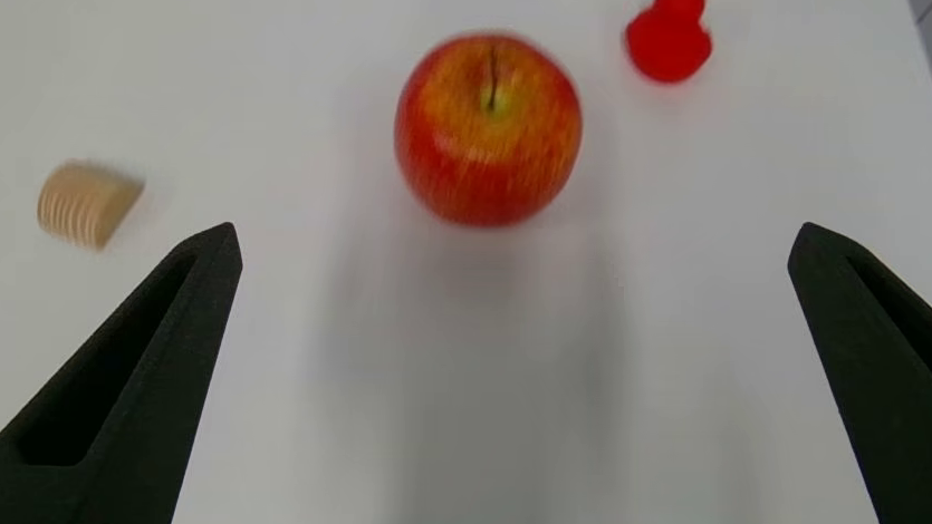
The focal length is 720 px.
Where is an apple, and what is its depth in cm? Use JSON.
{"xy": [488, 128], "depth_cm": 28.3}
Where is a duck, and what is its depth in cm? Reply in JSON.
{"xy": [668, 39], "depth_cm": 37.0}
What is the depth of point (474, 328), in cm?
31.1
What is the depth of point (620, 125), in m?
0.376
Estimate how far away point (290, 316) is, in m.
0.307
